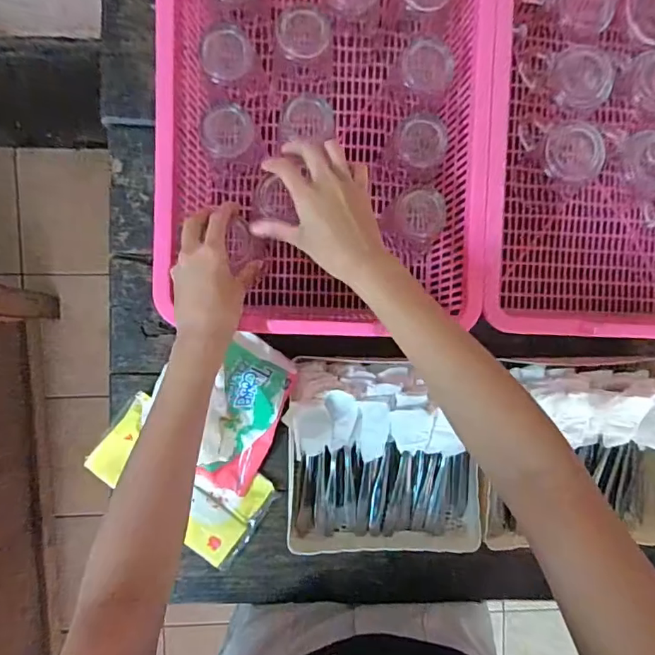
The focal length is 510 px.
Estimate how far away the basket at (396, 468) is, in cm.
56.2
